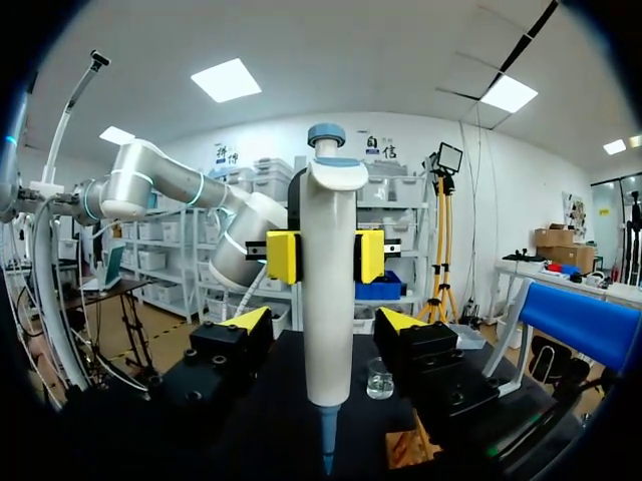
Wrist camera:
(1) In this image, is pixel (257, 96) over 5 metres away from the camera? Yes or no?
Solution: no
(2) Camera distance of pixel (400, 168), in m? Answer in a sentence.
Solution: The distance between the lens and pixel (400, 168) is 2.242 metres.
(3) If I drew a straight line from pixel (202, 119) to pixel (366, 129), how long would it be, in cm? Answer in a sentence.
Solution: A string stretched from pixel (202, 119) to pixel (366, 129) would measure 222.4 centimetres.
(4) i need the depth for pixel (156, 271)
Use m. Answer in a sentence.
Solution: The camera sees pixel (156, 271) at a depth of 2.180 metres.
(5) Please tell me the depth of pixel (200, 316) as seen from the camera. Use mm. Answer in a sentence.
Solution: The distance from the camera to pixel (200, 316) is 2002 millimetres.
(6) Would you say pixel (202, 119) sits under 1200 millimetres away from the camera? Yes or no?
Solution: no
